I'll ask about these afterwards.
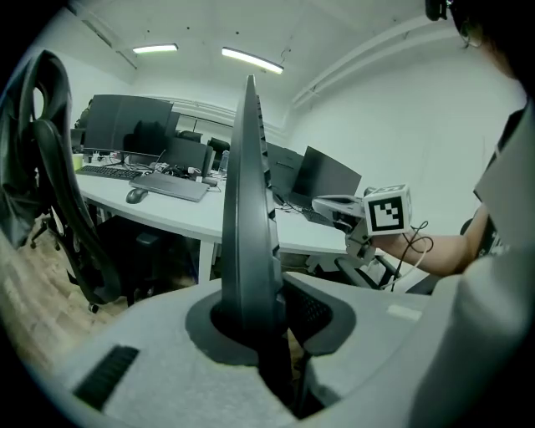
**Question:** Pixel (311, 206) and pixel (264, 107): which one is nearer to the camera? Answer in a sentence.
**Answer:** It's pixel (311, 206).

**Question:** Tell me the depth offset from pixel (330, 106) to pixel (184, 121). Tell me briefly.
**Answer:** Around 0.87 m deeper.

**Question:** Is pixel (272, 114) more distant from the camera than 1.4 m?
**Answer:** yes

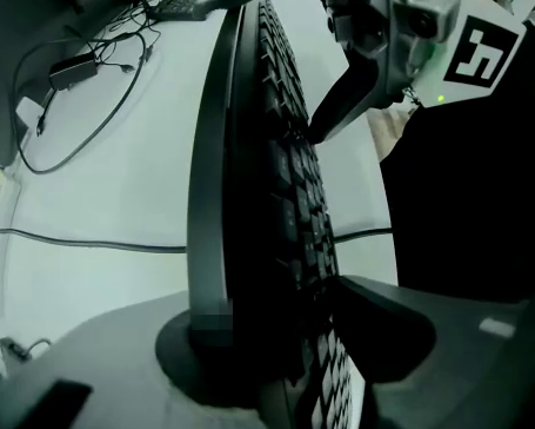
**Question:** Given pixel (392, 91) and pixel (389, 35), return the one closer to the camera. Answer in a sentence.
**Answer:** Pixel (389, 35) is in front.

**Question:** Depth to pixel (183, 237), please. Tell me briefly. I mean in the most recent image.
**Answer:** Approximately 0.16 m.

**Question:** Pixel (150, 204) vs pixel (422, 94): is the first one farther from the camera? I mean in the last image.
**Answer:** yes

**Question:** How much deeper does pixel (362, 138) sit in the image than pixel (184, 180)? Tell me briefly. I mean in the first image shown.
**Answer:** Looks like 0.68 m.

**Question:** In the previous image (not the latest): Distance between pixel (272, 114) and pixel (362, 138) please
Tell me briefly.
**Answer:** Looks like 2.49 m.

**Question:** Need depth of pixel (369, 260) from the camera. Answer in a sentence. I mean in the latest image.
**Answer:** It's about 0.17 m away.

